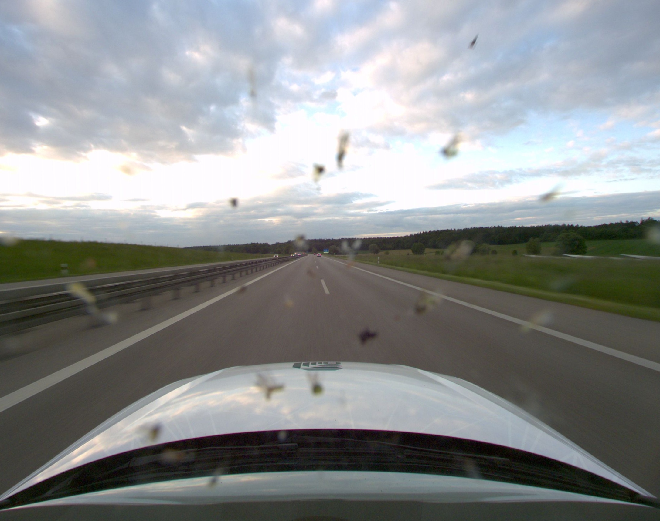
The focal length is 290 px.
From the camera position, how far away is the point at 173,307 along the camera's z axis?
8.34 metres

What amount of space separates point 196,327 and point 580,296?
1122 cm

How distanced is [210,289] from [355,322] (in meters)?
8.54

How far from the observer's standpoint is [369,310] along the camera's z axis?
773 cm

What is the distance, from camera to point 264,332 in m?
5.61

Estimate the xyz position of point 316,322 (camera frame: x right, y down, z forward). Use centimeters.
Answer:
(-30, 131, 631)

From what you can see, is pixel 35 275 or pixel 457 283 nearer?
pixel 457 283

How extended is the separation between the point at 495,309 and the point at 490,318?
4.24 feet

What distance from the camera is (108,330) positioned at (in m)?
5.87

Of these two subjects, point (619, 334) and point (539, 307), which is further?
point (539, 307)

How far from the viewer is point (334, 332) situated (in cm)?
560

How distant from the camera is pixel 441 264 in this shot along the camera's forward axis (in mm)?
22993

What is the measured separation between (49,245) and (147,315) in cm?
3903

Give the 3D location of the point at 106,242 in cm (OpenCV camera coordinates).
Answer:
(-3734, -301, 4673)

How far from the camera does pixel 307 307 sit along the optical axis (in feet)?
26.3

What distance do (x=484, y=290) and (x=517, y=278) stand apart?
3.64 meters

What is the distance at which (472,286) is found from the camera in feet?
44.2

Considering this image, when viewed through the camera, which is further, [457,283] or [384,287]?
[457,283]

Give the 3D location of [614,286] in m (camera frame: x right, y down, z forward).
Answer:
(9.26, 0.83, 10.26)

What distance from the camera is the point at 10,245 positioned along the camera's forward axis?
28.8m

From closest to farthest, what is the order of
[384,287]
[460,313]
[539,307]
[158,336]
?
[158,336], [460,313], [539,307], [384,287]

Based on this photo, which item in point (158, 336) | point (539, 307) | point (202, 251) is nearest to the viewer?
point (158, 336)

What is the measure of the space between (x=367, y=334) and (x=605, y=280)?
9863 mm
